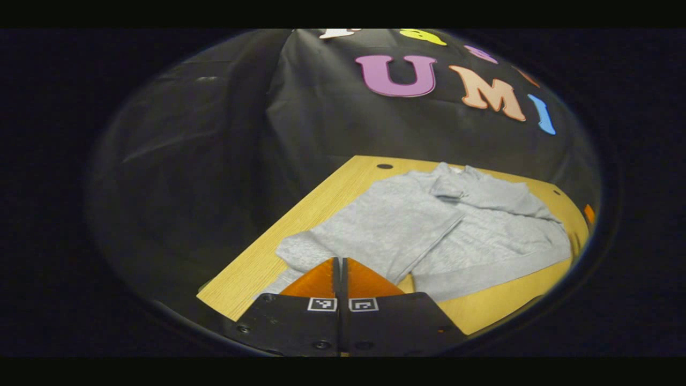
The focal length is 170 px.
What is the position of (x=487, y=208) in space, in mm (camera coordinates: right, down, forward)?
(336, 30, 294)

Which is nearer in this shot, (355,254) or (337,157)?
(355,254)

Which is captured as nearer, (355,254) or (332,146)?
(355,254)

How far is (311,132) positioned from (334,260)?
0.693 m

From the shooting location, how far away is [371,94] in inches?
22.07

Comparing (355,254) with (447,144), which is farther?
(447,144)

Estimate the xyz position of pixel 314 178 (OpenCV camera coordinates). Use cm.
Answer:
(-13.8, -10.1, 82.4)

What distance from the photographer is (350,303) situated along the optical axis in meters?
0.069

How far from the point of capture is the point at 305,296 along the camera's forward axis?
81mm

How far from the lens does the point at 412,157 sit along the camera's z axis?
0.711m

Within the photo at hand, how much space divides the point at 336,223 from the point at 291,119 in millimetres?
609

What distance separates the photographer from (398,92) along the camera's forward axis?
518 mm

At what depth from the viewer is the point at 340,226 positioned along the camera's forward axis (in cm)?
29.9

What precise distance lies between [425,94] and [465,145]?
30.7 cm

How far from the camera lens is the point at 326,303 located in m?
0.069

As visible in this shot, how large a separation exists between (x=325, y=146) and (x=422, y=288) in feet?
2.326

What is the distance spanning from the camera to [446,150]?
63.6 centimetres
